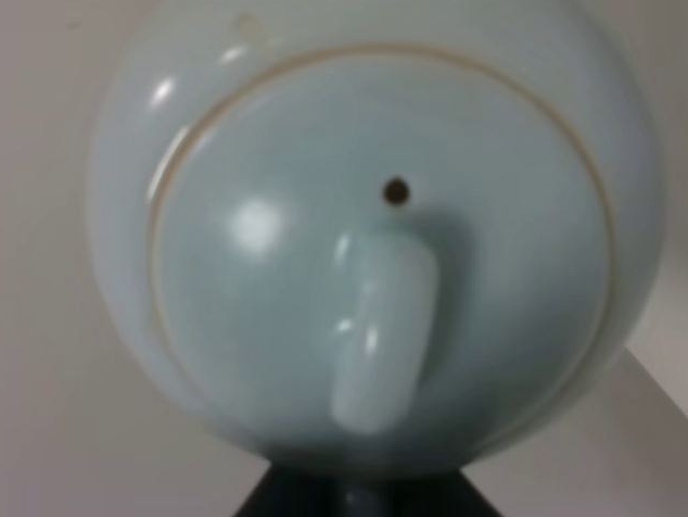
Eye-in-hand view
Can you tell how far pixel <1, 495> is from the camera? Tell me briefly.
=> The camera is 26.5 cm from pixel <1, 495>.
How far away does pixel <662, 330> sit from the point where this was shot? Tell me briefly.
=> Depth: 23.4 cm.
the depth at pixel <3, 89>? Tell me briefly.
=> Somewhere near 26.2 cm.
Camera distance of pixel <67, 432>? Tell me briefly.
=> Somewhere near 26.8 cm.
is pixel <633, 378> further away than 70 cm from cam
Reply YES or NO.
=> NO.
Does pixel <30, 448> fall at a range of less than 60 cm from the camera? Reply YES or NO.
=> YES.
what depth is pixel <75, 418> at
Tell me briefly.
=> About 26.9 cm from the camera.
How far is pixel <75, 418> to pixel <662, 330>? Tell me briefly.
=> Somewhere around 22.7 cm.
